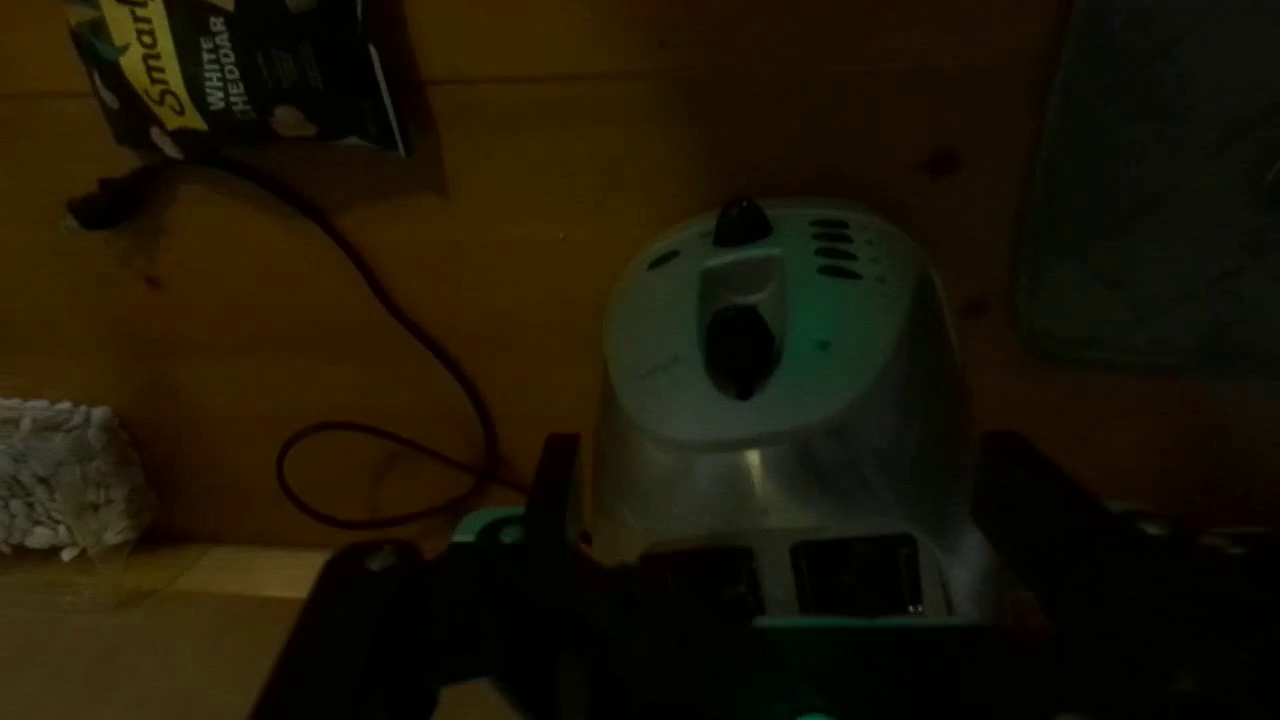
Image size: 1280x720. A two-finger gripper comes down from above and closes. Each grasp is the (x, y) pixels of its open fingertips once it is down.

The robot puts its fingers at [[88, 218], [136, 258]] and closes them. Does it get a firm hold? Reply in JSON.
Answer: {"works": false, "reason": "slips"}

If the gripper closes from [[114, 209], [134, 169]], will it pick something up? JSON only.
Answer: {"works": false, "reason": "too_narrow"}

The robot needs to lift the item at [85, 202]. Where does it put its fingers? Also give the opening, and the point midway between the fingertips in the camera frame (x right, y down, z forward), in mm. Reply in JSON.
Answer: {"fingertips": [[70, 144], [165, 250]], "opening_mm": 66, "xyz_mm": [-283, -90, 396]}

